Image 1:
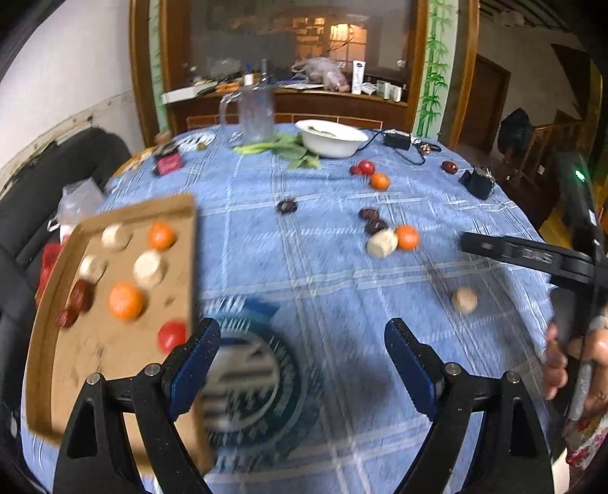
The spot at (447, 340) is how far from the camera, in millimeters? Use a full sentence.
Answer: The range from the camera to the spot at (447, 340) is 182 mm.
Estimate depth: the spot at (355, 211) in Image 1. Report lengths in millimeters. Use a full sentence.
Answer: The z-distance from the camera to the spot at (355, 211) in Image 1 is 313 mm.
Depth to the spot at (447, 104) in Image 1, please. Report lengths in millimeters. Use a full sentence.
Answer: Measured from the camera, the spot at (447, 104) in Image 1 is 828 mm away.
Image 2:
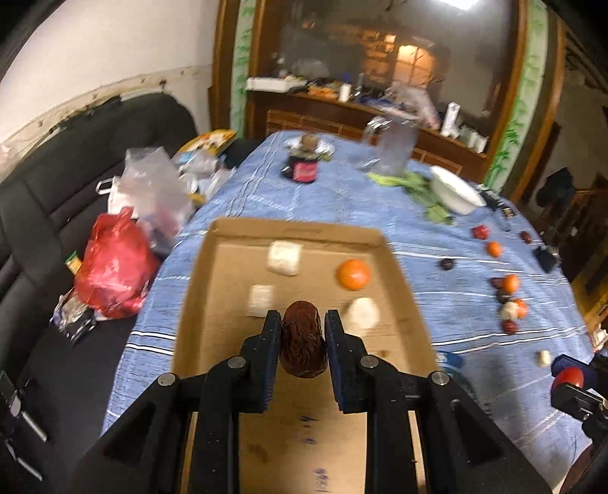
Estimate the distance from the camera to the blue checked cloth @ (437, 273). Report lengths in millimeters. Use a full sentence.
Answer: In camera coordinates, the blue checked cloth @ (437, 273) has a depth of 290 mm.
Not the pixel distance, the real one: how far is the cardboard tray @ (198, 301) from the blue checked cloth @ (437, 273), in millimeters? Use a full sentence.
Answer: The straight-line distance between the cardboard tray @ (198, 301) and the blue checked cloth @ (437, 273) is 300 mm.
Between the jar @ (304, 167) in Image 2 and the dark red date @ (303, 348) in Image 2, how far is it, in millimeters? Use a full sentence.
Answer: The dark red date @ (303, 348) in Image 2 and the jar @ (304, 167) in Image 2 are 338 mm apart.
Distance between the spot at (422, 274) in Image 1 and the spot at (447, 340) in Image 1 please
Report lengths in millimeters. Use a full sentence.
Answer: The spot at (447, 340) in Image 1 lies at a distance from the spot at (422, 274) in Image 1 of about 83 mm.
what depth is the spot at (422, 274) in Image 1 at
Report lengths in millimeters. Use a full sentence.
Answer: From where the picture was taken, the spot at (422, 274) in Image 1 is about 240 mm away.
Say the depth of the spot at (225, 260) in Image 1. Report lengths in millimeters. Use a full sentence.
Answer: The depth of the spot at (225, 260) in Image 1 is 245 mm.
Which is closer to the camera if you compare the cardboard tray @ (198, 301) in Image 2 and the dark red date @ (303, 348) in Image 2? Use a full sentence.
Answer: Of the cardboard tray @ (198, 301) in Image 2 and the dark red date @ (303, 348) in Image 2, the one in front from the camera's view is the dark red date.
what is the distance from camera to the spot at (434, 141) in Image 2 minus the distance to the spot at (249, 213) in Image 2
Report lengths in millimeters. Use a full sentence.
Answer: Relative to the camera, the spot at (434, 141) in Image 2 is deeper than the spot at (249, 213) in Image 2 by 496 mm.
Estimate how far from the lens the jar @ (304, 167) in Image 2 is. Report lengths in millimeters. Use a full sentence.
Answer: Measured from the camera, the jar @ (304, 167) in Image 2 is 383 mm away.
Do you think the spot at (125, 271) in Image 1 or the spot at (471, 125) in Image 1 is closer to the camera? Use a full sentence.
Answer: Out of the spot at (125, 271) in Image 1 and the spot at (471, 125) in Image 1, closest to the camera is the spot at (125, 271) in Image 1.
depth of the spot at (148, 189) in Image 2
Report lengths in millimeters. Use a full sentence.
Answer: The spot at (148, 189) in Image 2 lies at roughly 490 mm from the camera.
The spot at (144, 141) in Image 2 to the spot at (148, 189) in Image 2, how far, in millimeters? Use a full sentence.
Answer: Taking depth into account, the spot at (144, 141) in Image 2 and the spot at (148, 189) in Image 2 are 499 mm apart.
